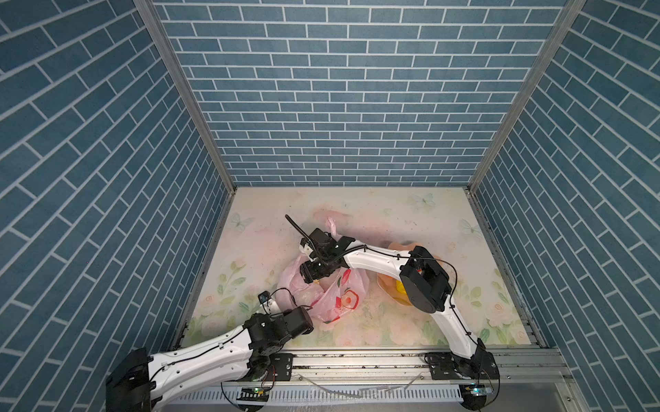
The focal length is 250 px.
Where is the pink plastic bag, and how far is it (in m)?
(337, 296), 0.763 m
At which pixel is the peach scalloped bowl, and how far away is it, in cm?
(388, 284), 89.0 cm
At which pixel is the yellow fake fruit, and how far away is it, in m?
(400, 283), 0.545 m
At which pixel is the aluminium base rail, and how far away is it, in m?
(365, 377), 0.745 m
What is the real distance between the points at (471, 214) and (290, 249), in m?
0.82
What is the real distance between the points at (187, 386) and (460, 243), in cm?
98.8
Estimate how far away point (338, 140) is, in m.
1.07
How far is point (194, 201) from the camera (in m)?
0.97
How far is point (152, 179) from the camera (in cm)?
74.5
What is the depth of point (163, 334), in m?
0.80
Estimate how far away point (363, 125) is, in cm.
101.2
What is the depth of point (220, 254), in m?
1.00
